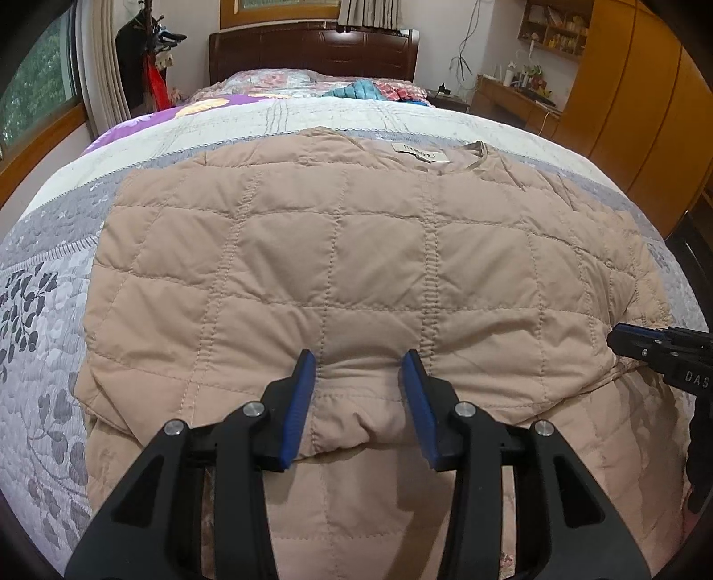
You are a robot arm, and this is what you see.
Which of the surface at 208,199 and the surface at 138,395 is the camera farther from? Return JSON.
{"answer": "surface at 208,199"}
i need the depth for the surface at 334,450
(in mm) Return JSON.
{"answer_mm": 99}
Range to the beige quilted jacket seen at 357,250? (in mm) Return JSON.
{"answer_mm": 135}
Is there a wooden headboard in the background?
Yes, there is.
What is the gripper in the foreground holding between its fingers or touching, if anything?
It seems to be touching quilted fabric
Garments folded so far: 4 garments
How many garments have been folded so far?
4 garments
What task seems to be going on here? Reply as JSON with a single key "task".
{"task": "folding a garment on a bed"}
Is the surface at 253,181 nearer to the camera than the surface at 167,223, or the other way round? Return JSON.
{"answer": "surface at 167,223"}
